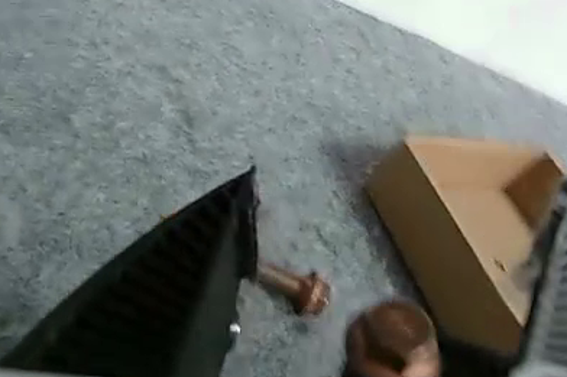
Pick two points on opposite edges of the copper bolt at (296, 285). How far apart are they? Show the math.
True size ≈ 2.9 cm
Opposite edges: (268, 263), (324, 307)
Size in the image = √((324 − 268)² + (307 − 263)²) = 71 px
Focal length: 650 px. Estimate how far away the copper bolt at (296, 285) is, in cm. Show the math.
Distance from the camera = focal length × true size / size in the image = 650 × 2.9 / 71 = 26.5 cm
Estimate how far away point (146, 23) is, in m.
0.361
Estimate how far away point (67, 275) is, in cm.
22.8
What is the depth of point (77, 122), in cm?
28.1
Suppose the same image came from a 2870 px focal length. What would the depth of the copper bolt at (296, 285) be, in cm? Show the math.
Distance from the camera = focal length × true size / size in the image = 2870 × 2.9 / 71 = 117.2 cm
